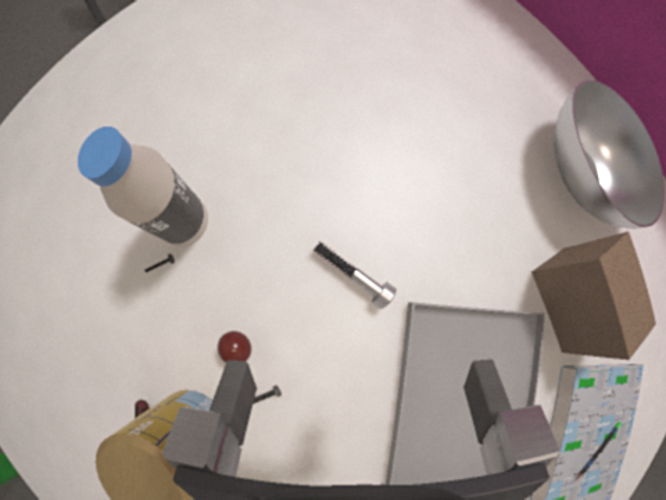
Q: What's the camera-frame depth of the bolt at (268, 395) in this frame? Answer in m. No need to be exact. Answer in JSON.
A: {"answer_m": 0.26}
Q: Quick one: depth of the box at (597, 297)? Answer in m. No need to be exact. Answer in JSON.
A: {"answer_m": 0.22}
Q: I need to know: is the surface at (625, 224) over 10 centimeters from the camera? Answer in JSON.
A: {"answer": true}
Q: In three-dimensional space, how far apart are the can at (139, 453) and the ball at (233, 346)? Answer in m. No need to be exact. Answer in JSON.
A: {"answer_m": 0.12}
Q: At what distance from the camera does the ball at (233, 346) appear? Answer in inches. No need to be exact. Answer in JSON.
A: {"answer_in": 9}
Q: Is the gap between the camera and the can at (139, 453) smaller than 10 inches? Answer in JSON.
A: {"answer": true}
